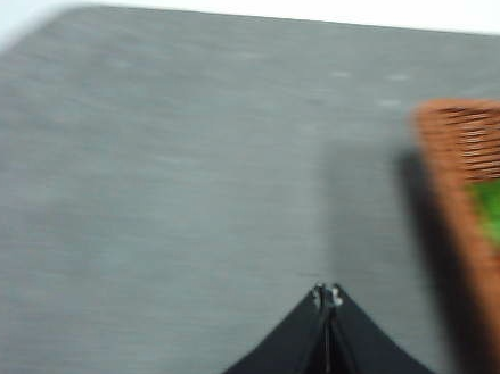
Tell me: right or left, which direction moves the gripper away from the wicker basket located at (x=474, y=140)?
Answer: left
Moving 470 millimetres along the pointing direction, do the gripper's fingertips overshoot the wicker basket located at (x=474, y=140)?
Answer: yes
